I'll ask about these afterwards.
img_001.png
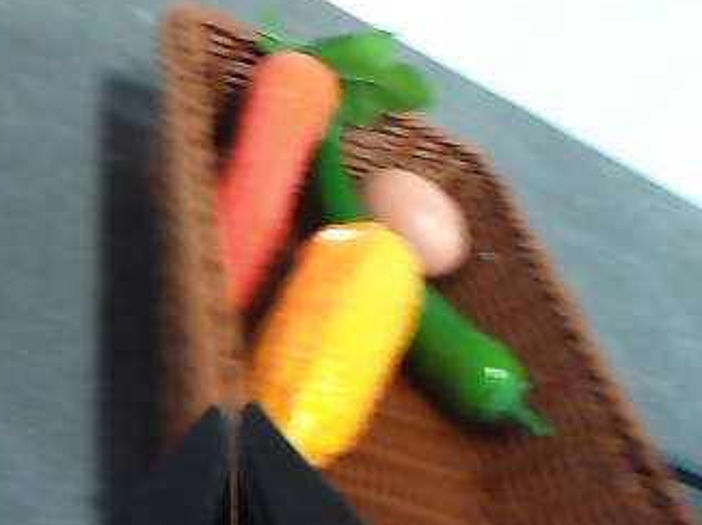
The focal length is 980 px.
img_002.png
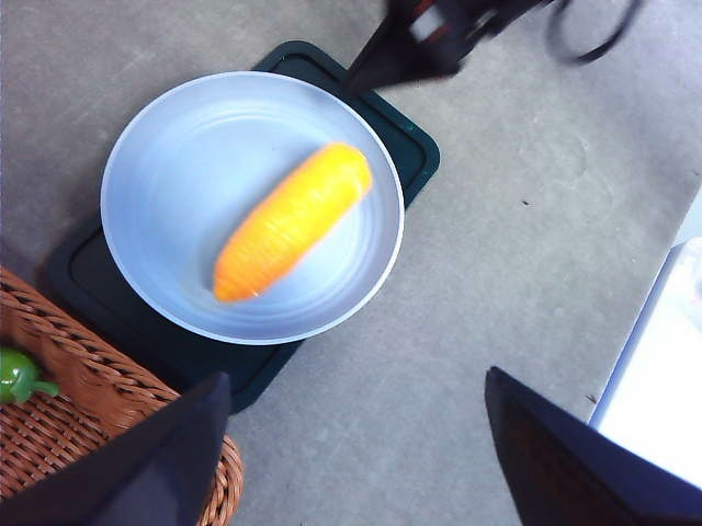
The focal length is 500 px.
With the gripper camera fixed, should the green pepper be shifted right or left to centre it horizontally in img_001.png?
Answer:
left
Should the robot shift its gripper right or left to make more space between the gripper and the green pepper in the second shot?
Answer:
right
